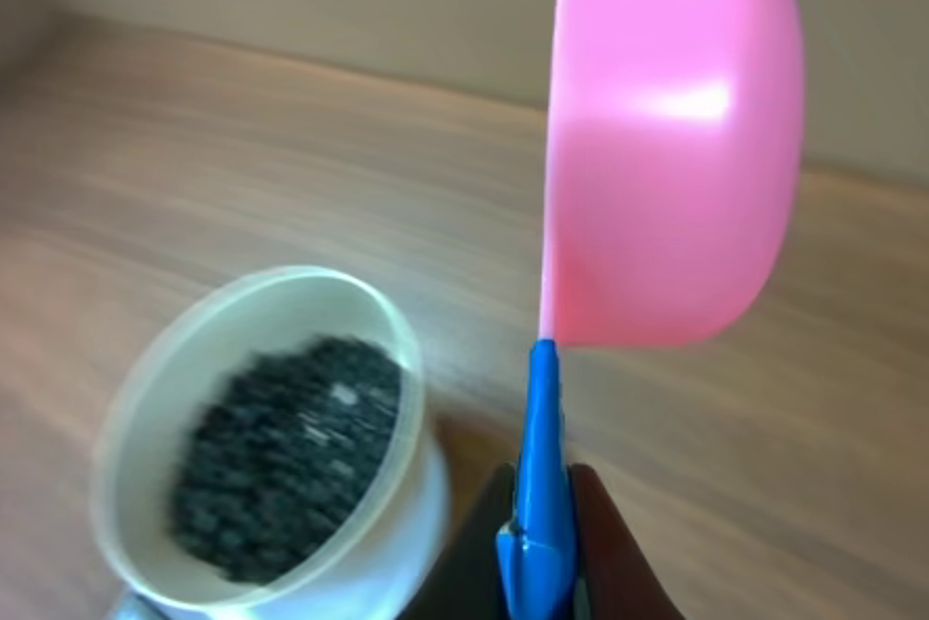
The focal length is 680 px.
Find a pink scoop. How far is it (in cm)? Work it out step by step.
Position in the image: (674, 109)
Edges: (548, 118), (801, 136)
Size in the image = sqrt((801 - 548)^2 + (136 - 118)^2) = 254 px
Physical size ≈ 3.7 cm
Depth = focal length * physical size / size in the image = 680 * 3.7 / 254 = 9.9 cm
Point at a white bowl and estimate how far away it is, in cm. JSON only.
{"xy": [289, 304], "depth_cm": 37.0}
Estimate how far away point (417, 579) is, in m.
0.350
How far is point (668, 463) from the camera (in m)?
0.367
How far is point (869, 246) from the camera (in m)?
0.409
